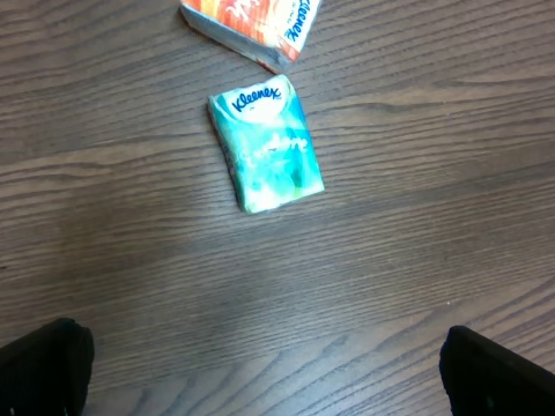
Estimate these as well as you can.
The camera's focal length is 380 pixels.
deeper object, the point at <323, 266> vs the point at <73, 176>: point at <323, 266>
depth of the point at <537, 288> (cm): 29.9
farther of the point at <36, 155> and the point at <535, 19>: point at <535, 19>
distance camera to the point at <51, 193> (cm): 22.7
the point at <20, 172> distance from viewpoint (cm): 22.3
